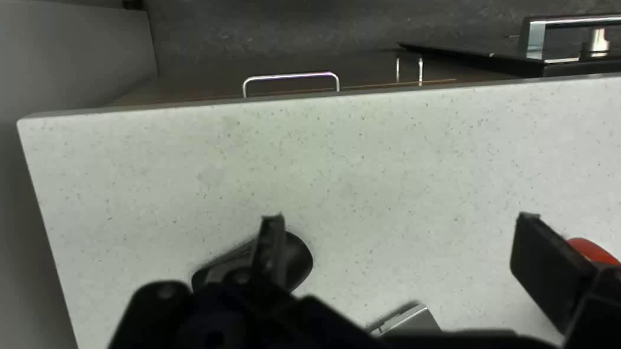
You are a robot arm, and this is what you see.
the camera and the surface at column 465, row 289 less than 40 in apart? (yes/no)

Yes

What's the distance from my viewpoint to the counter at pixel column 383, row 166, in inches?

15.6 in

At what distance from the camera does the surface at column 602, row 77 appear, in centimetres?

39.6 cm

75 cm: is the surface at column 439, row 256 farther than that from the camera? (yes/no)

No

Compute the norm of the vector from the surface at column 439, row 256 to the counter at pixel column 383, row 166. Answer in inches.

4.6 in

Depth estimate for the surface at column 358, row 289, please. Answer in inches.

17.3 in

